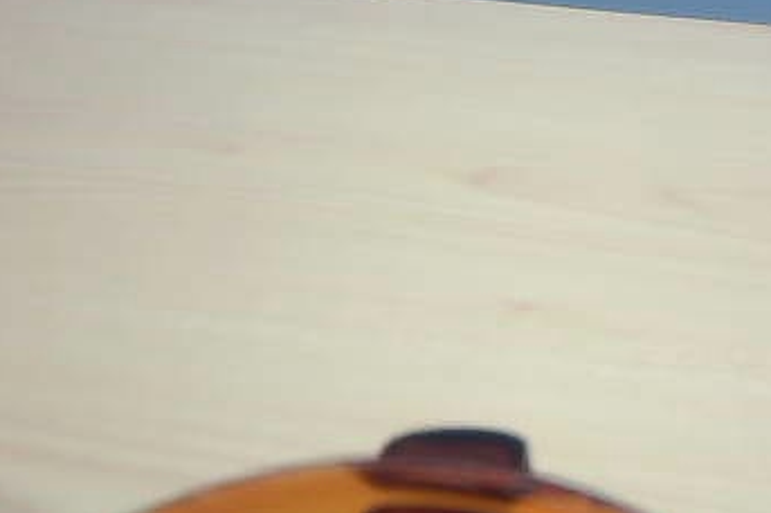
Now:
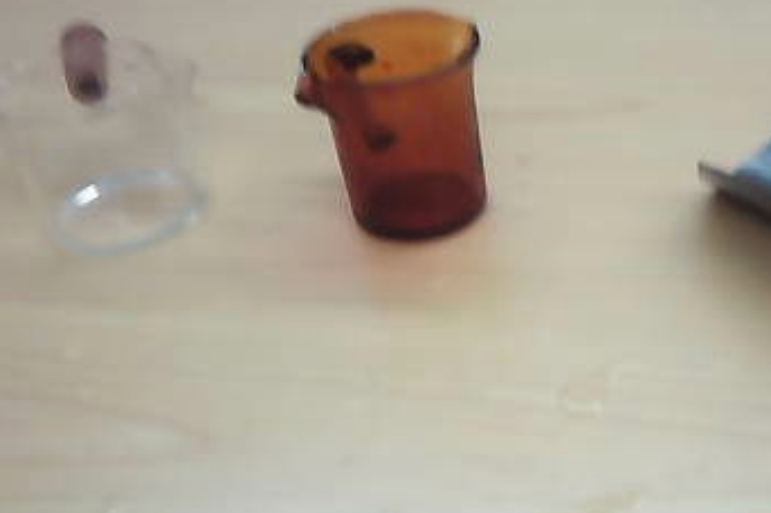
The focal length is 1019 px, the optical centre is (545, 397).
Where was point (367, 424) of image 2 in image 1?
out of view
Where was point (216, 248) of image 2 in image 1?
out of view
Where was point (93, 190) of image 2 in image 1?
out of view
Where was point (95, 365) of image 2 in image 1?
out of view
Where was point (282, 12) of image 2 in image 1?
[220, 307]
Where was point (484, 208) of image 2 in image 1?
out of view
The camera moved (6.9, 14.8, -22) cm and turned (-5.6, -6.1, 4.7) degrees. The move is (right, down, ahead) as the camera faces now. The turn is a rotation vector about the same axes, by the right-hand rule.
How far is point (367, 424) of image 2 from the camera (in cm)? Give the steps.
Match in image 1: out of view, so can't triangulate
Depth ≈ 29.9 cm
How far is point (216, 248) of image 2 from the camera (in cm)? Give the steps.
Match in image 1: out of view, so can't triangulate
Depth ≈ 37.2 cm
